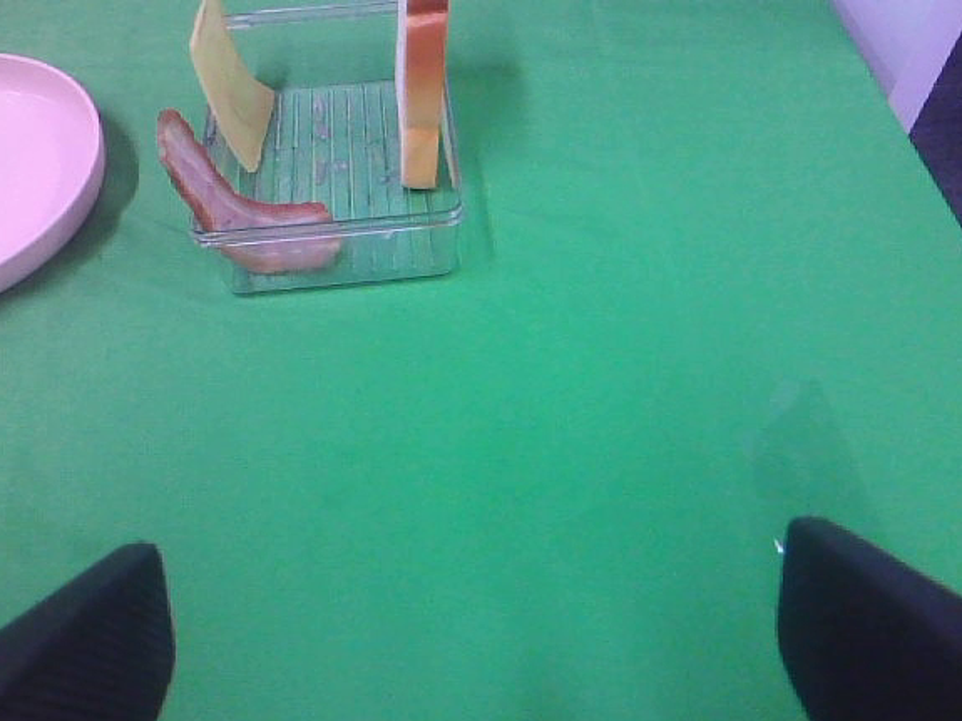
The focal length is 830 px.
how far do my fingers have to go to hit the bread slice at (412,67), each way
(1) left by 0.7 in / up by 2.5 in / forward by 13.5 in (2) left by 0.7 in / down by 2.5 in / forward by 13.5 in
1
What is the distance that the fingertips are from the bacon strip at (218,208)?
(1) 24.9 in (2) 3.9 in (3) 13.4 in (4) 7.2 in
3
